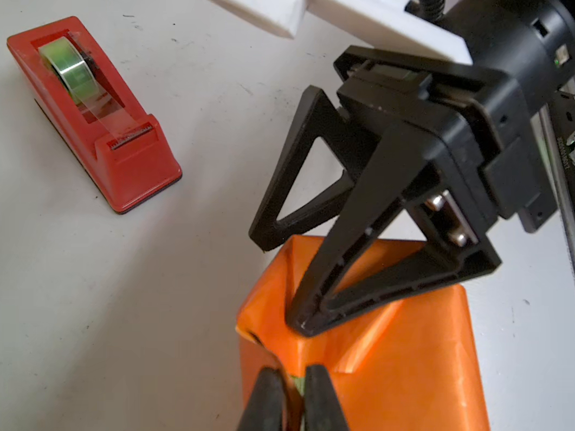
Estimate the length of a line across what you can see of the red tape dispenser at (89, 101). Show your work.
Physical size ≈ 16.2 cm
Opposite edges: (37, 27), (155, 194)
Size in the image = √((155 − 37)² + (194 − 27)²) = 204 px
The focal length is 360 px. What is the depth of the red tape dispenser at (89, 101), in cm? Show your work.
Distance from the camera = focal length × physical size / size in the image = 360 × 16.2 / 204 = 28.6 cm
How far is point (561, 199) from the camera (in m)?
0.37
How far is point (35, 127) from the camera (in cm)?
32.8
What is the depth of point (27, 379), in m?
0.23
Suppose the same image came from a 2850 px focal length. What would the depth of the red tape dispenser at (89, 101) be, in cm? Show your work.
Distance from the camera = focal length × physical size / size in the image = 2850 × 16.2 / 204 = 226.3 cm
